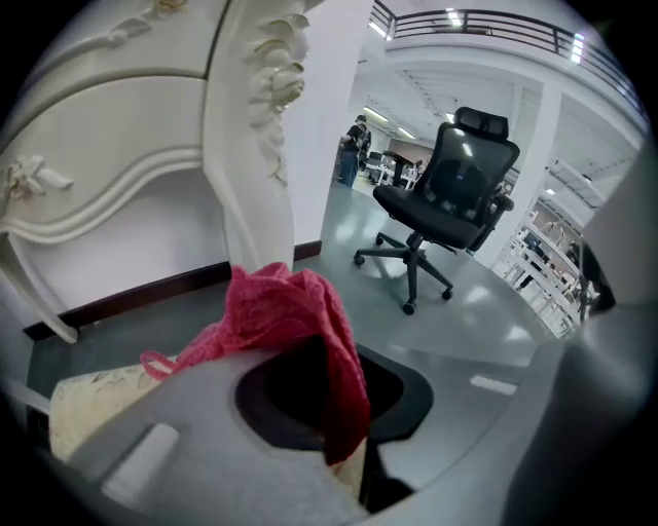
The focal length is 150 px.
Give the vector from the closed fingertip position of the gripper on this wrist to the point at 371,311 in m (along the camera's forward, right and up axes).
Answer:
(0.564, 0.190, -0.192)

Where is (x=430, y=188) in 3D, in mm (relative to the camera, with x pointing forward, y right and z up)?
(876, 682, 470)

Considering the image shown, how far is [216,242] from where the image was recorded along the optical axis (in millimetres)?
525

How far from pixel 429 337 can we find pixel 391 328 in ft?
0.671

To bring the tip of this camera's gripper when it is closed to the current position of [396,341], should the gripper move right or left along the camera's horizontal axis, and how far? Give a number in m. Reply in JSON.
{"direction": "right", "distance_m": 0.275}

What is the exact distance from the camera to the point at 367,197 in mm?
2618

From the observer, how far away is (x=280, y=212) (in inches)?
6.04

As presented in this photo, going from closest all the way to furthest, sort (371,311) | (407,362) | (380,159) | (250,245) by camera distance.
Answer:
(250,245)
(407,362)
(371,311)
(380,159)

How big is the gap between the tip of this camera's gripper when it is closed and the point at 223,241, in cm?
61.5

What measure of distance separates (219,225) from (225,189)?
19.64 inches

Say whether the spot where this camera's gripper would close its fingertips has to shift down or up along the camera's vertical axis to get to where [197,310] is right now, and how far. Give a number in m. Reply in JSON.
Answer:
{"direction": "down", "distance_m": 0.155}

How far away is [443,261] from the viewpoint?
1.263 m

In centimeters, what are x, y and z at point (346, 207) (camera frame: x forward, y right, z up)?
(189.0, 23.5, 65.2)

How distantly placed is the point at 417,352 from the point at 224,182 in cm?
77.9

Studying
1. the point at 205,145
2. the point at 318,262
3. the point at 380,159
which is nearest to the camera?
the point at 205,145

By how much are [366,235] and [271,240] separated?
122.1 centimetres

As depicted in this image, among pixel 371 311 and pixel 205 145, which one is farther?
pixel 371 311

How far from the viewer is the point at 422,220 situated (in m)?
0.579

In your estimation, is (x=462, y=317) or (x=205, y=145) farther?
(x=462, y=317)

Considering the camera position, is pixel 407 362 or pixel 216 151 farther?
pixel 407 362

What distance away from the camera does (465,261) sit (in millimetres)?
1413

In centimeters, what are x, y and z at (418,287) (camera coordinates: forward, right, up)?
(87.9, 56.6, -18.0)

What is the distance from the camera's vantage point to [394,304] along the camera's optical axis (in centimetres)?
73.1

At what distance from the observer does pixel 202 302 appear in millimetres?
522

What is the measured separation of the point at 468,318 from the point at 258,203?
118.0 cm

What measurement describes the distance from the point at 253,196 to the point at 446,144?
1.231m

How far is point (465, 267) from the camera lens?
4.210 ft
